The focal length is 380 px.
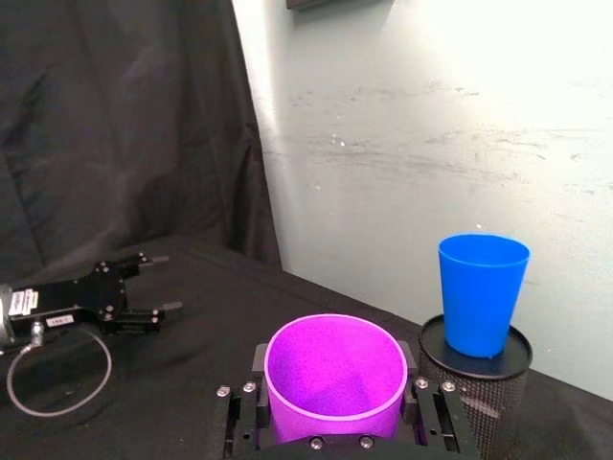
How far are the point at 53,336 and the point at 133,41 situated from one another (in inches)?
24.14

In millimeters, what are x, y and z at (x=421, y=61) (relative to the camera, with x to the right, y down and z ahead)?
(213, -310, 688)

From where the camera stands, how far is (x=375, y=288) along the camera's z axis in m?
0.940

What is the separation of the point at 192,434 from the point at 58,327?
0.546ft

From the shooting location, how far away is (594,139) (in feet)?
1.796

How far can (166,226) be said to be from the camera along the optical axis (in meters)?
0.875

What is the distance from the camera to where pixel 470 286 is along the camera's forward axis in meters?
0.265

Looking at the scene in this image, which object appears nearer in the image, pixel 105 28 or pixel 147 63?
pixel 105 28

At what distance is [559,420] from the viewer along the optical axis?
339 mm

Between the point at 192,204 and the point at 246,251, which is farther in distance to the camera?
the point at 246,251

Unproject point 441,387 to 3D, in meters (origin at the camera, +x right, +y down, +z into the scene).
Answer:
(0.050, 0.058, 0.139)

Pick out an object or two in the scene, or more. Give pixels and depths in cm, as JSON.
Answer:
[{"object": "blue cup", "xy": [482, 297], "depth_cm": 26.4}]

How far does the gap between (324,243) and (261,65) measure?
495 millimetres

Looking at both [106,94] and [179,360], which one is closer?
[179,360]

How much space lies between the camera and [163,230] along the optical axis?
873mm

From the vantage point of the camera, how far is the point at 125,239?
32.89 inches

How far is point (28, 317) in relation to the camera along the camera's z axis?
34.4 centimetres

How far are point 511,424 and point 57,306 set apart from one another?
0.410 meters
